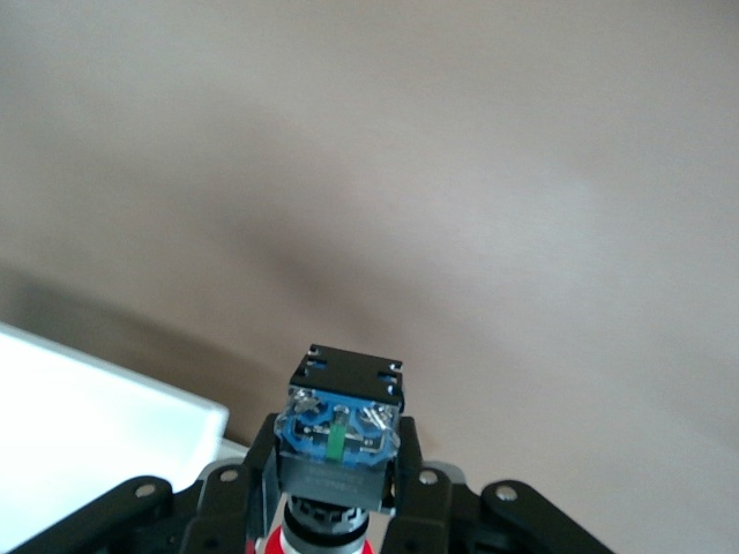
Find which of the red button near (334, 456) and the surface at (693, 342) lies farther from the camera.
The surface at (693, 342).
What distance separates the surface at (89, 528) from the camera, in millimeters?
I'd estimate 97 millimeters.
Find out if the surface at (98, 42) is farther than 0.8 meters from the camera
no
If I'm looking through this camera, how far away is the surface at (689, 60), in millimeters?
The surface at (689, 60) sits about 330 millimeters away.
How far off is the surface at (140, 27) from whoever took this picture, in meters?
Estimated at 0.379 meters.
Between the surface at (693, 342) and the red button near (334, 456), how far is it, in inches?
roughly 13.4 inches
